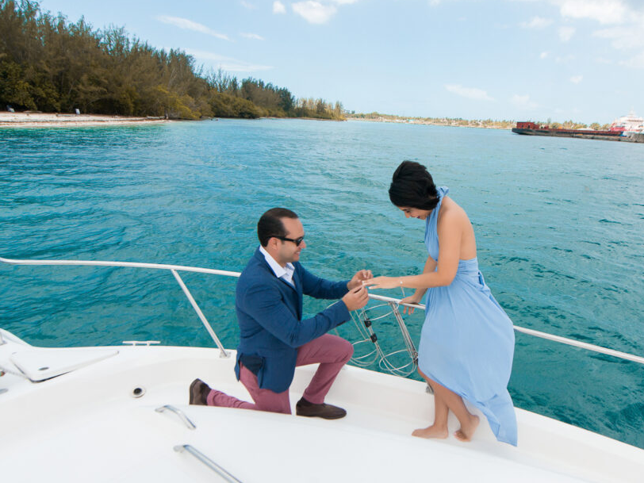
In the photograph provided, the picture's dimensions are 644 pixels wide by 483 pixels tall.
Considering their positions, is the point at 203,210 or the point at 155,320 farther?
the point at 203,210

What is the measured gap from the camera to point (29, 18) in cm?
3959

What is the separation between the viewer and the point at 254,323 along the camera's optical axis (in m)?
1.70

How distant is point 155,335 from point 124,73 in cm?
5494

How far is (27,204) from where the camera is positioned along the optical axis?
9.51m

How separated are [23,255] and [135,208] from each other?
367cm

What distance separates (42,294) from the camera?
198 inches

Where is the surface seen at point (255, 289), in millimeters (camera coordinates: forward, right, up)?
(1600, -284, -205)

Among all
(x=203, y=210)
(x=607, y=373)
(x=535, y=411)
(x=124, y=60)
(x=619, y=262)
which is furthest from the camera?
(x=124, y=60)

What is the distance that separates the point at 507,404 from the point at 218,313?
386cm

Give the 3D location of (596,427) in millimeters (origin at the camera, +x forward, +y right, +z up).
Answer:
(3650, 2531, -1727)

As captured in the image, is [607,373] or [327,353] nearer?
[327,353]

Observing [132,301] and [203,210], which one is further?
[203,210]

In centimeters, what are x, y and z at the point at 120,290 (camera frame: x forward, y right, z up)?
(529, -289, -70)

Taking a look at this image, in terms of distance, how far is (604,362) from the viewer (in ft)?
15.2

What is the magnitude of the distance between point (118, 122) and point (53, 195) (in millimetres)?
32283

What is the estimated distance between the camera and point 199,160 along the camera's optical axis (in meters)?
19.2

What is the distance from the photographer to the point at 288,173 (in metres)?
16.9

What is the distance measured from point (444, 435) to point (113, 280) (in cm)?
525

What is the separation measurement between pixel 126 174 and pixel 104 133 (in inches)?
682

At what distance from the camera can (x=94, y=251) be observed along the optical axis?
680cm

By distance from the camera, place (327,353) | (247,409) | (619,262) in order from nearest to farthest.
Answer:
(247,409) → (327,353) → (619,262)

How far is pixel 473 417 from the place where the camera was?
1.88 m
